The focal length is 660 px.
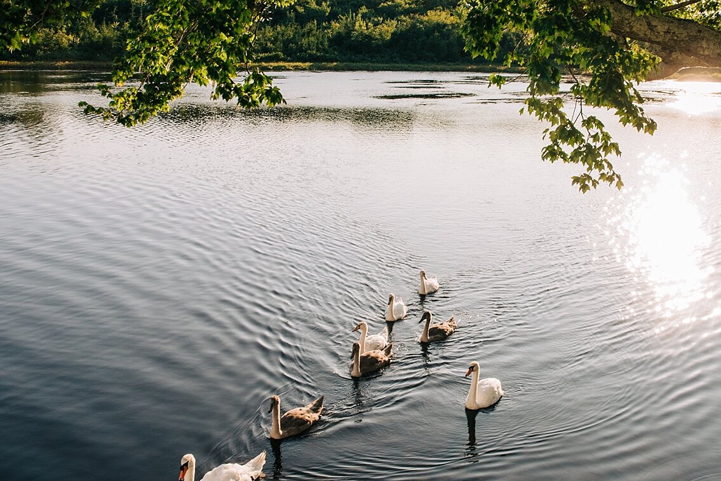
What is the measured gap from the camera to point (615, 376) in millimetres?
14492

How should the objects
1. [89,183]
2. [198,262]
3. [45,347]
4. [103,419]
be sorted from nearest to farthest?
[103,419]
[45,347]
[198,262]
[89,183]

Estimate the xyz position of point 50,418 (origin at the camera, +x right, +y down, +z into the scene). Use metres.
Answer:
(-5.92, 3.44, 13.56)

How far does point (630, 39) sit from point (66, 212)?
2448cm

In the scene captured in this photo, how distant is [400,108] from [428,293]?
4781cm

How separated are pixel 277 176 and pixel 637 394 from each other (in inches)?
981

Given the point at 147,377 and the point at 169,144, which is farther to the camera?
the point at 169,144

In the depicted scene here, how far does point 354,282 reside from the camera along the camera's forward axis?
20782 mm

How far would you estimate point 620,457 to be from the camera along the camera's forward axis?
11494mm

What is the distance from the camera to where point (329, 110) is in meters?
62.9

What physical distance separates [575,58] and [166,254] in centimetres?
1749

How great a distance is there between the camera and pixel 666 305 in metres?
18.5

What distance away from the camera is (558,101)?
1000 cm

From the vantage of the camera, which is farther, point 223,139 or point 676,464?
point 223,139

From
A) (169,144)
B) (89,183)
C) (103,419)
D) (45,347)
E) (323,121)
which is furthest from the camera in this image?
(323,121)

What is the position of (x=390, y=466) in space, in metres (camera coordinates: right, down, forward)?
(0.54, 3.95, 11.55)

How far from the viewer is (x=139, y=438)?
12799 mm

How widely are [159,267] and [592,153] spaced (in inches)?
633

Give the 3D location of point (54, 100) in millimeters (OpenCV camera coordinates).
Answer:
(-28025, -12976, 65241)

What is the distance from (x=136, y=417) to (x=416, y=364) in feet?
19.7

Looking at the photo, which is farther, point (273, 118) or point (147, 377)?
point (273, 118)

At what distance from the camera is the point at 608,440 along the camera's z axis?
39.6ft

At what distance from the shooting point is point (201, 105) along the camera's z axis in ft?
214
